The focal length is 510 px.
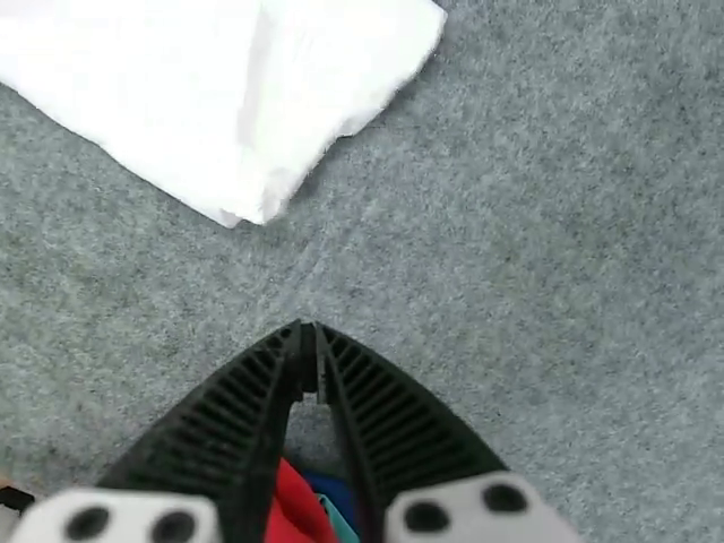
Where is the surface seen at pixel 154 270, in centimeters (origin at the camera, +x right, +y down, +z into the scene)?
(-8.7, 0.3, 22.3)

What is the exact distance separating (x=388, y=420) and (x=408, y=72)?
0.153 metres

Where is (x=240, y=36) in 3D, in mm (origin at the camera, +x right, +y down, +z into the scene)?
(-44, -87, 198)

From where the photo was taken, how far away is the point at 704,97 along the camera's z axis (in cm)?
21.9

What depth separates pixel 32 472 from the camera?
9.71 inches

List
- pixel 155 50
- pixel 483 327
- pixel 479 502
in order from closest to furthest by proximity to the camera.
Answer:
pixel 479 502, pixel 155 50, pixel 483 327

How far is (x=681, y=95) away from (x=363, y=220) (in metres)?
0.144

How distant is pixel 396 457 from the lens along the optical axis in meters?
0.088

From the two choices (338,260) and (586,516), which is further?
(586,516)

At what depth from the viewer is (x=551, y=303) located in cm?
24.5

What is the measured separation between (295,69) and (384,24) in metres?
0.039

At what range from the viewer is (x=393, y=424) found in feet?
0.311

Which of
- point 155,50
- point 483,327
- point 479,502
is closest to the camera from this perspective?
point 479,502

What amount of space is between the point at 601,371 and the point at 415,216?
0.418 ft

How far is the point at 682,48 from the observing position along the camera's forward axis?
0.212 meters

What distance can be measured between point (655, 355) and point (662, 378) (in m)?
0.014

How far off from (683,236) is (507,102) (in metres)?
0.108

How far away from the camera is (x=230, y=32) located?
197 mm

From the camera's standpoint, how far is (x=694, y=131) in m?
0.224

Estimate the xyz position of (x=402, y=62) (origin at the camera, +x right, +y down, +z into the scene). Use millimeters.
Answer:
(19, -80, 205)

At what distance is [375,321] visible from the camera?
239 mm

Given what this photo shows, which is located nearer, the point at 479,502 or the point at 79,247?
the point at 479,502

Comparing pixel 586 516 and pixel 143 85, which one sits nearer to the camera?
pixel 143 85
